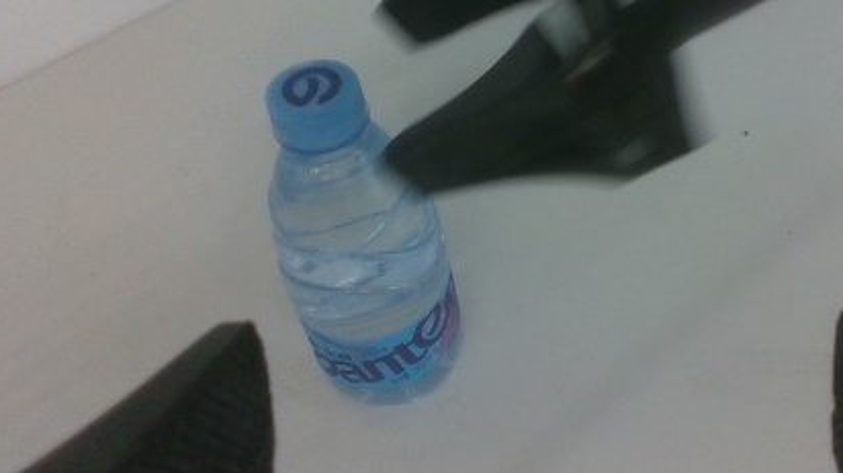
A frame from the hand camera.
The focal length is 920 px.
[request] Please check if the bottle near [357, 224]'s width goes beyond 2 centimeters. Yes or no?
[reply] yes
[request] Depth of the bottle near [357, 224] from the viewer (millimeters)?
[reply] 309
